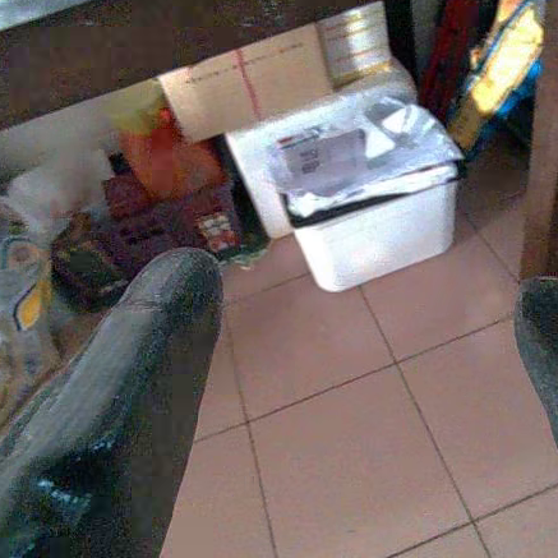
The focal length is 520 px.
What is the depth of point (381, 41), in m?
1.033
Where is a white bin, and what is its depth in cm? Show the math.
Pixel: (354, 248)
Opposite edges: (308, 262), (454, 219)
Size in pixels = √((454 - 308)² + (262 - 219)²) = 152 px
Real size ≈ 29.5 cm
Depth = focal length × real size / size in pixels = 520 × 29.5 / 152 = 100.9 cm
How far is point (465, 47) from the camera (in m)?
1.157
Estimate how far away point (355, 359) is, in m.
0.967
